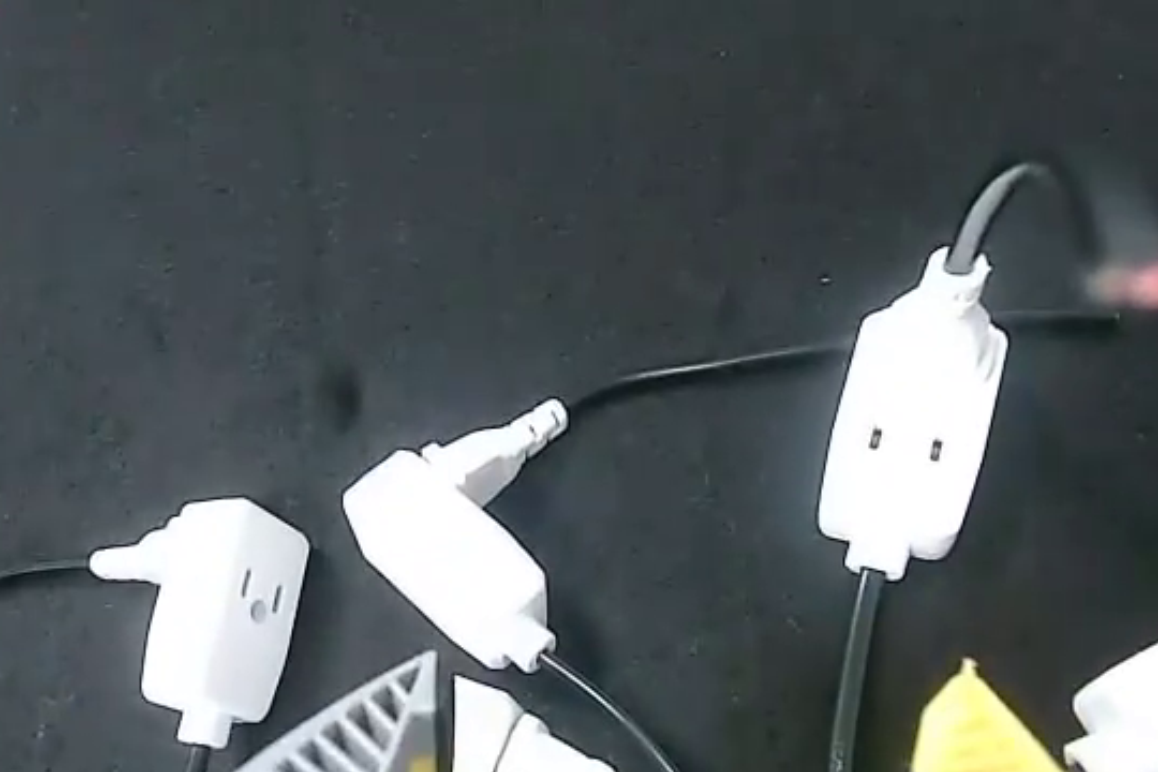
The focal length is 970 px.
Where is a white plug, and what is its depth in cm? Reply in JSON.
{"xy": [228, 567], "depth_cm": 22.3}
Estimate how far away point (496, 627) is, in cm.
20.8
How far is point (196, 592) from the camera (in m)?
0.221
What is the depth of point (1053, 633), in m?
0.197
